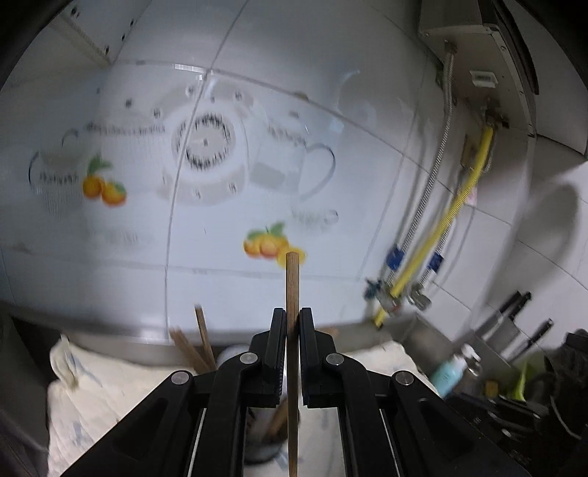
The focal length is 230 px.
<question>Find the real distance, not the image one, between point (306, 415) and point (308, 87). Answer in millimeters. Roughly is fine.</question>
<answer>Approximately 519 mm.</answer>
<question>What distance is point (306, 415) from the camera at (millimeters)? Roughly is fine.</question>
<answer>Approximately 341 mm.</answer>
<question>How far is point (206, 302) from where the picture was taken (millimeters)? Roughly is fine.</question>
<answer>Approximately 311 mm.</answer>
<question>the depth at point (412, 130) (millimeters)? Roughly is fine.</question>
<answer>Approximately 322 mm.</answer>
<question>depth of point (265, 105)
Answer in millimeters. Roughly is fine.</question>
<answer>Approximately 223 mm.</answer>
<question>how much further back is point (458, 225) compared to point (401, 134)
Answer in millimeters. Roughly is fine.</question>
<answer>Approximately 174 mm.</answer>
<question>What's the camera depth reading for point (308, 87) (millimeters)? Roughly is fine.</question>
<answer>Approximately 230 mm.</answer>
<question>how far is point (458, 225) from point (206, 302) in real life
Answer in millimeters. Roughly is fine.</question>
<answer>Approximately 616 mm.</answer>
